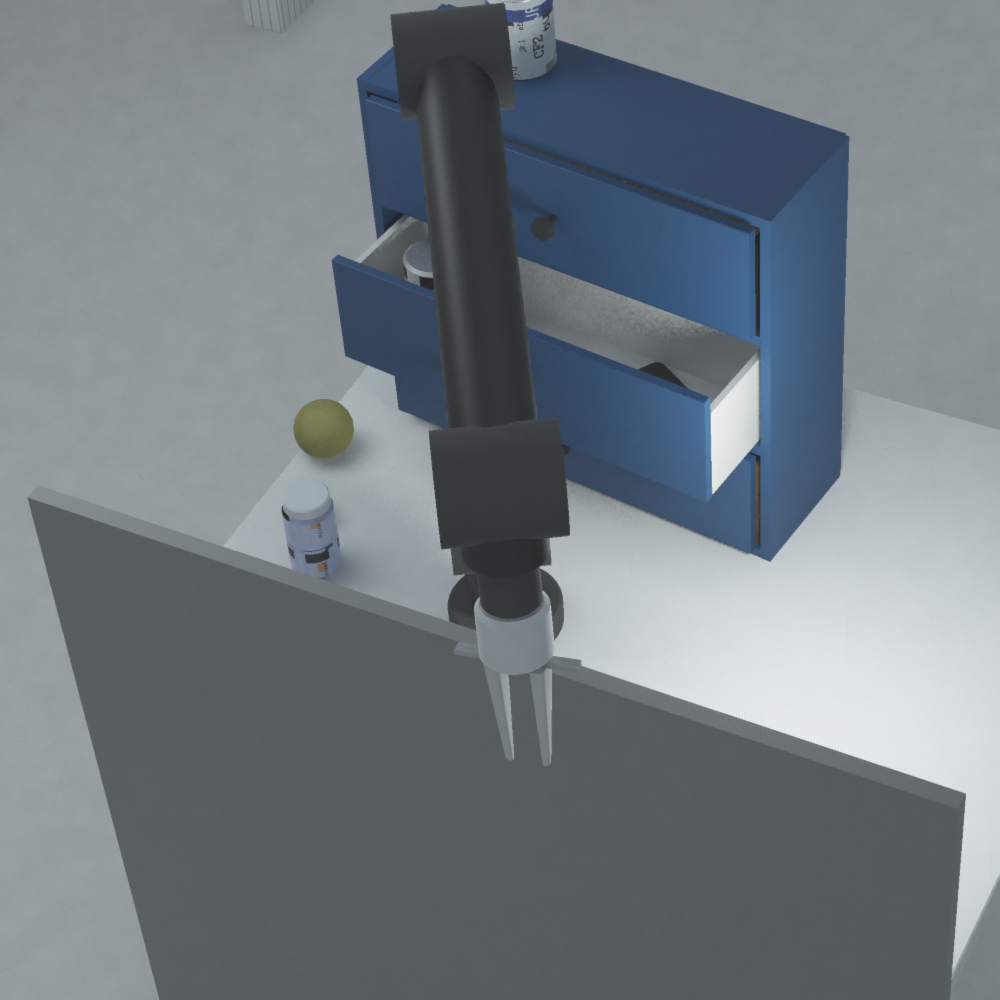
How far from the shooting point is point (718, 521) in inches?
122.81

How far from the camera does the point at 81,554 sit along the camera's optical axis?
111.62 inches

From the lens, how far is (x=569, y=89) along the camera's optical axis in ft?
9.768

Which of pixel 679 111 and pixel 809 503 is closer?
pixel 679 111

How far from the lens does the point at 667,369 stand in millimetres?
3104

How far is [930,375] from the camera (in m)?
4.252

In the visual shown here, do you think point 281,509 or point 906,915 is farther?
point 281,509

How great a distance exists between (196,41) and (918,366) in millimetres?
1597

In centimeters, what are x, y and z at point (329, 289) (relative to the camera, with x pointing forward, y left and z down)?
(450.7, 28.4, -35.0)

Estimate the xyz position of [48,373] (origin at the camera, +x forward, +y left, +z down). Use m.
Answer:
(4.401, 0.734, -0.206)

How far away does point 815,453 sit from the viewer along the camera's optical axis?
3.129 m

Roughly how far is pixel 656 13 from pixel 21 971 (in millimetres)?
2313

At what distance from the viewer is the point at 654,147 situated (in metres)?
2.891

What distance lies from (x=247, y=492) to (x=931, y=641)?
1.446 meters

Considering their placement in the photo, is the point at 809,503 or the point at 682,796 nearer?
the point at 682,796

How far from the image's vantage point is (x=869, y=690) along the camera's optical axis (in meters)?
2.978

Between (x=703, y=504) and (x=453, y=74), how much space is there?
781 millimetres
